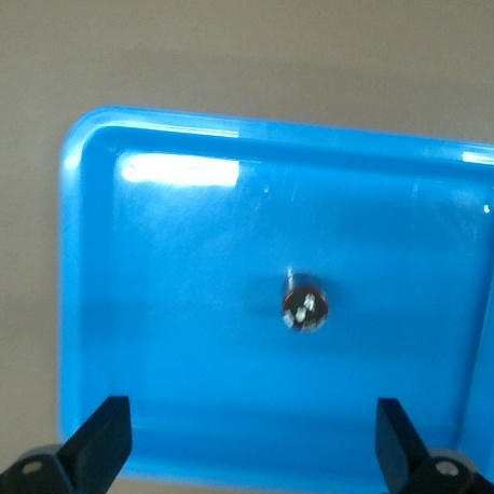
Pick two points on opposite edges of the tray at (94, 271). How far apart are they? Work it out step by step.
True size ≈ 26.5 cm
Opposite edges: (281, 492), (318, 127)
Size in the image = √((318 − 281)² + (492 − 127)²) = 367 px
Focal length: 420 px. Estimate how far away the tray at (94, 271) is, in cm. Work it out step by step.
Distance = focal length × true size ÷ size in the image = 420 × 26.5 ÷ 367 = 30.3 cm
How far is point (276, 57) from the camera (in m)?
0.286
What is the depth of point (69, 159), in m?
0.271
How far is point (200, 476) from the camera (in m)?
0.314
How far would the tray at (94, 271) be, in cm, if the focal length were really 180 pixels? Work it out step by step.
Distance = focal length × true size ÷ size in the image = 180 × 26.5 ÷ 367 = 13.0 cm
